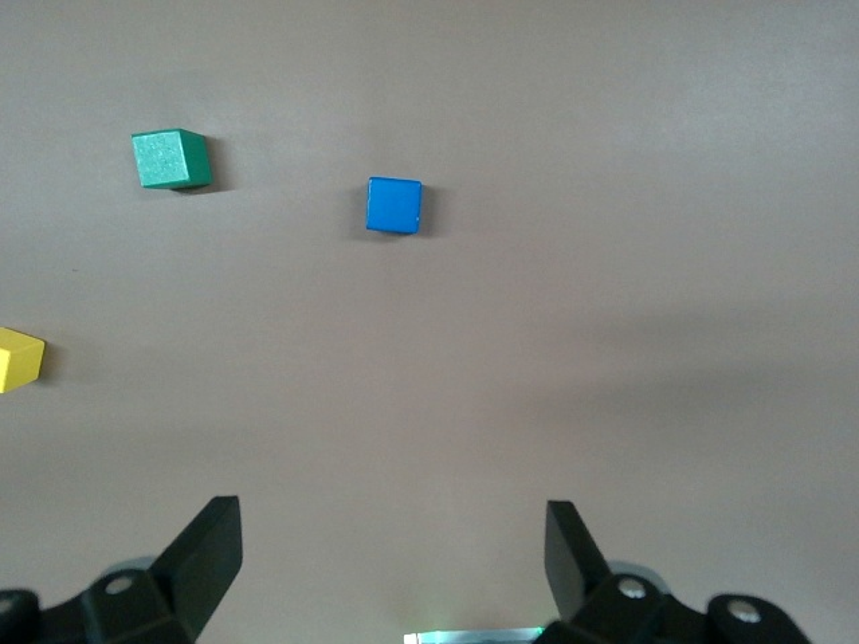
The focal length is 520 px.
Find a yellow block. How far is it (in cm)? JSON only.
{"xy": [22, 352], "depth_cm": 54.3}
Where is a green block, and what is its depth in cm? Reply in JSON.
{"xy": [171, 157], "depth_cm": 49.0}
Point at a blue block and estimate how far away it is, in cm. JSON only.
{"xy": [392, 197], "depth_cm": 48.8}
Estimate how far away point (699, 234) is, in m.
0.542
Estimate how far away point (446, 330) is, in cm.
56.9
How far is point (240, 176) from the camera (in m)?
0.538
